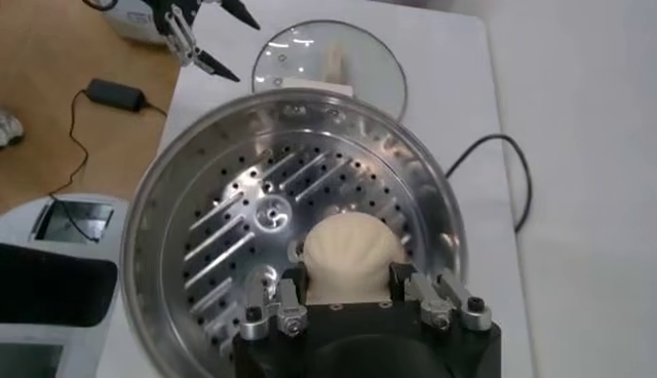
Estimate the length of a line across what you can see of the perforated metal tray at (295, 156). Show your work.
True size ≈ 29.0 cm
Edges: (124, 284), (430, 154)
Apparent size = √((430 - 124)² + (284 - 154)²) = 332 px
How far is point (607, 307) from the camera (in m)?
0.385
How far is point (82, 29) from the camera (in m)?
1.503
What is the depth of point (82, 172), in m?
1.265
